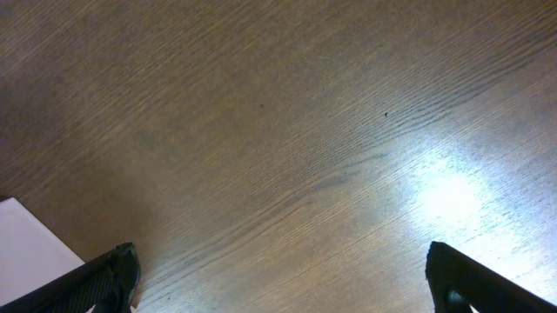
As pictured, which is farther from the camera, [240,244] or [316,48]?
[240,244]

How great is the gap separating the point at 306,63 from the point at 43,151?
277 millimetres

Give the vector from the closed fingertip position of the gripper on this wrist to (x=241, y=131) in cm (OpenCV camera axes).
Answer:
(-3.4, -5.9, 19.0)

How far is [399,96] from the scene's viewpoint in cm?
28.3

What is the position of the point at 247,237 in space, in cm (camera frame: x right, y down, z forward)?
(-3.2, 9.3, 31.8)

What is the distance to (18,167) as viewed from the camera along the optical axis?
11.19 inches

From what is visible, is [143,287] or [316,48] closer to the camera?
[316,48]

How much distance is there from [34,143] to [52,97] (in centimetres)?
5.2

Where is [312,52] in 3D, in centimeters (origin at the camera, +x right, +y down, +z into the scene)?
(3.4, -9.8, 26.8)

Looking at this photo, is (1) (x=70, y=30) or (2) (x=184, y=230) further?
(2) (x=184, y=230)

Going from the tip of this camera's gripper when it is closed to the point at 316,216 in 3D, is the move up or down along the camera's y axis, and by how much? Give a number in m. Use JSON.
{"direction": "down", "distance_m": 0.033}

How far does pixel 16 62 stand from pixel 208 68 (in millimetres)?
176

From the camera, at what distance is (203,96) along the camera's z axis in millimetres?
274

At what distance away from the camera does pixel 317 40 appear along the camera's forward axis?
26.5 centimetres

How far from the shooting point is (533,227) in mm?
332

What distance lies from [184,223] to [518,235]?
0.391 meters

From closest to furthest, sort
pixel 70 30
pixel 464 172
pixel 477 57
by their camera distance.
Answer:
pixel 70 30, pixel 477 57, pixel 464 172

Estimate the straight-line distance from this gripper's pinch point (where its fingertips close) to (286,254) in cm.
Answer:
24.5

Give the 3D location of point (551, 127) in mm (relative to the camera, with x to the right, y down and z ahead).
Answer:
(295, -30, 300)

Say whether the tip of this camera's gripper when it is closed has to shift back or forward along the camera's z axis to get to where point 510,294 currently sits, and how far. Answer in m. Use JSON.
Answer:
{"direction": "back", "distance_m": 0.032}

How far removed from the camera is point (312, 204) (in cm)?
31.1

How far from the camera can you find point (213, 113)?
279 millimetres

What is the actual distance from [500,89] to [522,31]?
0.183ft

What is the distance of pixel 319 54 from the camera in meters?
0.269

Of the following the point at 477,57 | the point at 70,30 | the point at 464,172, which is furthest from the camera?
the point at 464,172

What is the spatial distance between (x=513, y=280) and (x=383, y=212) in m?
0.203

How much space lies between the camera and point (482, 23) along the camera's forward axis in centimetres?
26.8
